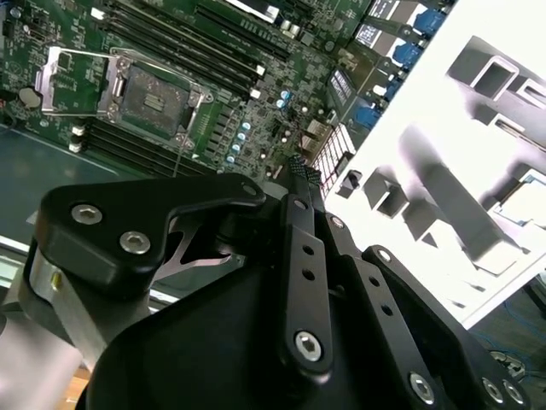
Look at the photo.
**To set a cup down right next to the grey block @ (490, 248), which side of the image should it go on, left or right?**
right

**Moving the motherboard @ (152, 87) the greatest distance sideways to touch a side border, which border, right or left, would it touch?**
right

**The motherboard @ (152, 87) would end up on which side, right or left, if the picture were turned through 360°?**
left

